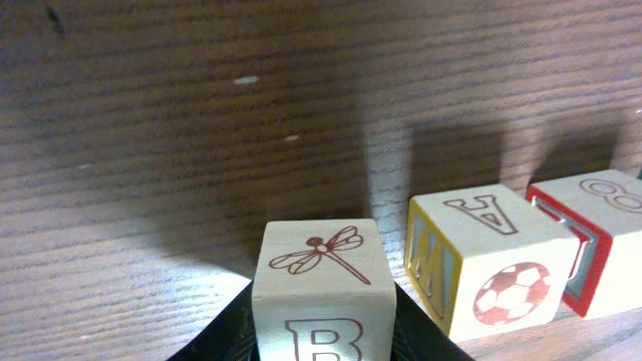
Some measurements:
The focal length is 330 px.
The dragonfly block at 324,296 vs the red-faced cube at 592,201, closer to tool tip?
a. the red-faced cube
b. the dragonfly block
b. the dragonfly block
